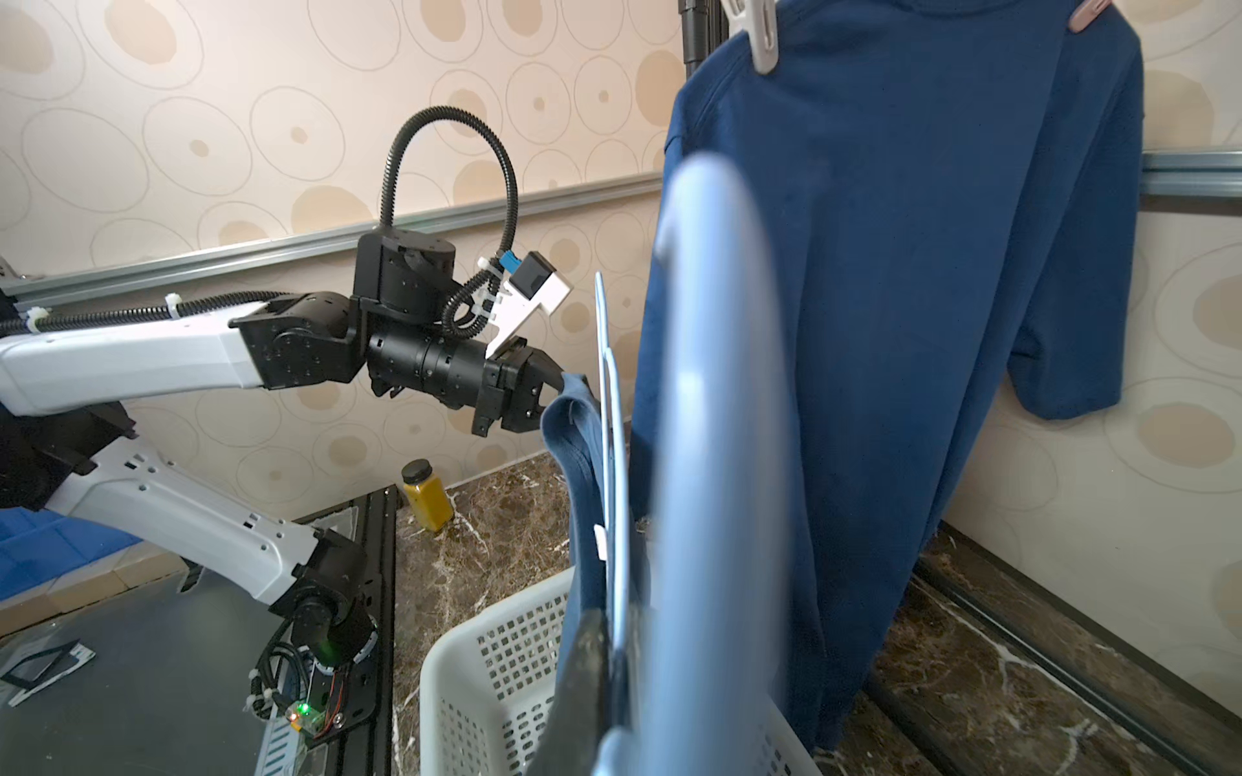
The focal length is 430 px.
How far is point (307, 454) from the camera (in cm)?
73.4
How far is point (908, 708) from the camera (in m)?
0.422
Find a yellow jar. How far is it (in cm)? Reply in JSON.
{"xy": [420, 480], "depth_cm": 66.7}
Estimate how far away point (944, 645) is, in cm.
46.7
